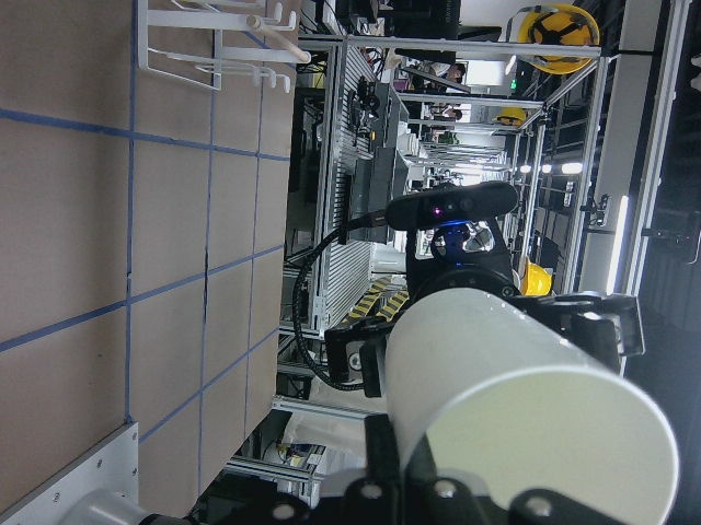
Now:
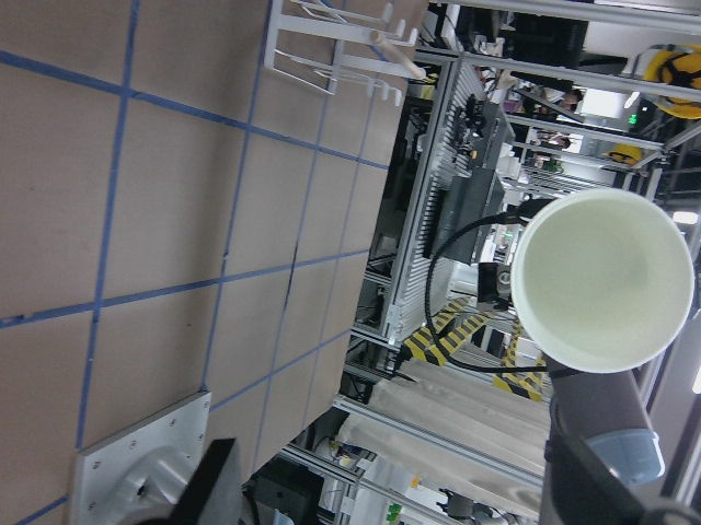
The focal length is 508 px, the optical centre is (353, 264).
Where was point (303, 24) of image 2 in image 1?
[174, 17]
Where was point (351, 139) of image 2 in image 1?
[246, 134]
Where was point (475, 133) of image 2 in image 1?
[371, 115]
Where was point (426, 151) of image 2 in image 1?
[326, 139]
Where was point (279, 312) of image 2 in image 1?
[200, 324]
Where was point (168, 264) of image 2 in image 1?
[63, 294]
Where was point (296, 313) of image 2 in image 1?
[218, 322]
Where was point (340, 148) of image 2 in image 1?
[236, 145]
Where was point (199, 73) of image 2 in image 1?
[64, 81]
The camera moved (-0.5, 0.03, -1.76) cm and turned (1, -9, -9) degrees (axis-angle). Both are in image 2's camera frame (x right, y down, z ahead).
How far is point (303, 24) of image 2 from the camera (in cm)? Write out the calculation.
Same point in image 1: (174, 17)
Lens distortion: small
Without the rotation = (174, 17) rotated by (-1, 9, 9) degrees = (298, 19)
Disparity in x = 298 − 303 = -5 px, too small to triangulate
Estimated depth ≈ 72.8 cm
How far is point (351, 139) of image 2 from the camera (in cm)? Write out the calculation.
Same point in image 1: (246, 134)
Lens distortion: small
Without the rotation = (246, 134) rotated by (-1, 9, 9) degrees = (348, 137)
Disparity in x = 348 − 351 = -3 px, too small to triangulate
Estimated depth ≈ 111.9 cm
